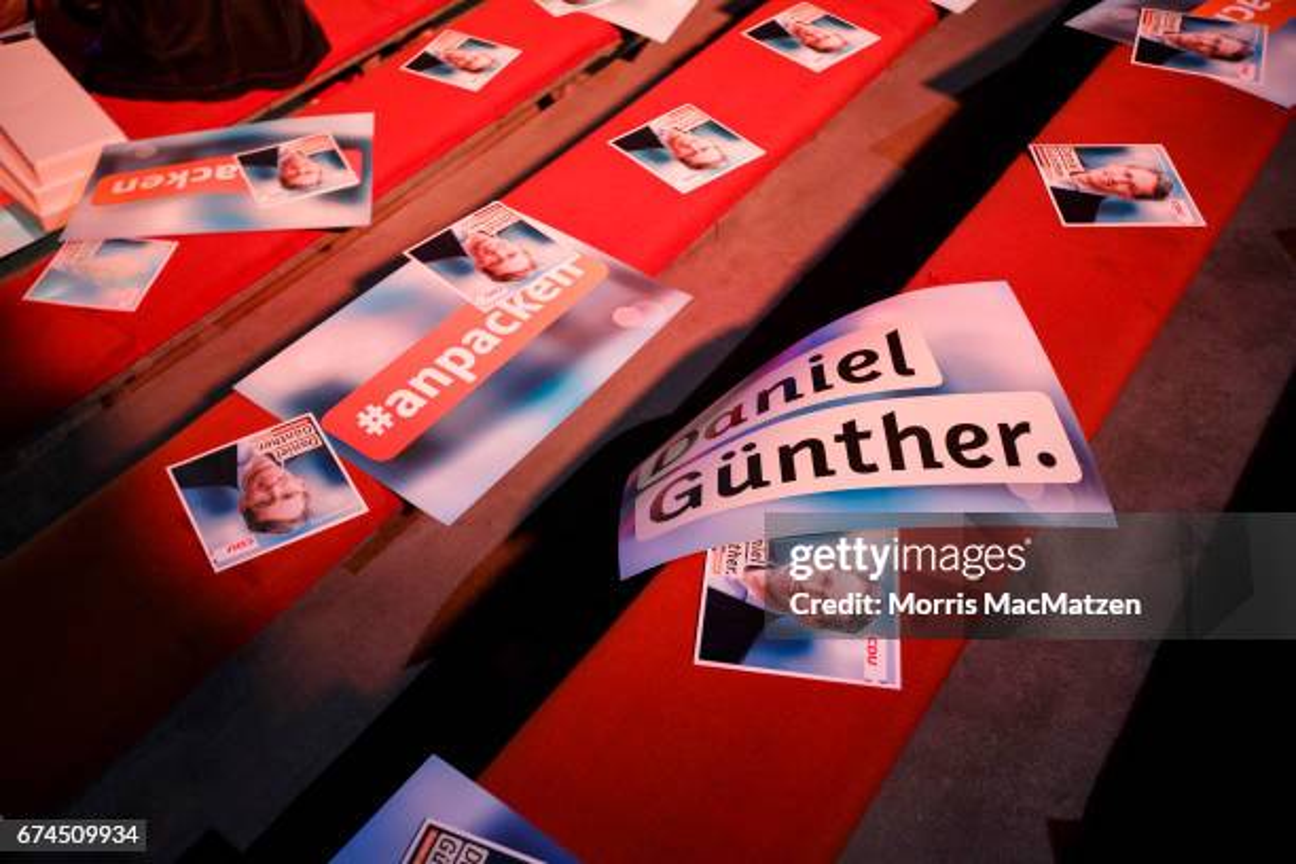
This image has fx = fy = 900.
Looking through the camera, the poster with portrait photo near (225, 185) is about 40 inches away.
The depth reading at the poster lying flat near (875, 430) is 29 inches.
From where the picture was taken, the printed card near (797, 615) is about 28 inches away.
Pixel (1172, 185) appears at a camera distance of 39 inches.
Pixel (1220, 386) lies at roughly 48 inches from the camera.
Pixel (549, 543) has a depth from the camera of 44 inches.
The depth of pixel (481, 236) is 38 inches.
